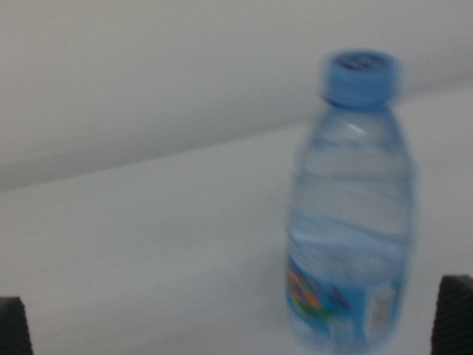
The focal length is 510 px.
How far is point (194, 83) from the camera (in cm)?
52.5
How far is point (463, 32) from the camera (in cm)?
57.4
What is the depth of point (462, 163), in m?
0.455
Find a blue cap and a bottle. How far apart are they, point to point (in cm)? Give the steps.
Blue cap: at (360, 69), depth ≈ 22.4 cm
Bottle: at (327, 265), depth ≈ 26.4 cm
Gap in the image plane ≈ 9.0 cm
Depth gap = 26.4 - 22.4 = 4.0 cm
Straight-line distance = √(gap in the image plane² + depth gap²) = √(9.0² + 4.0²) = 9.8 cm
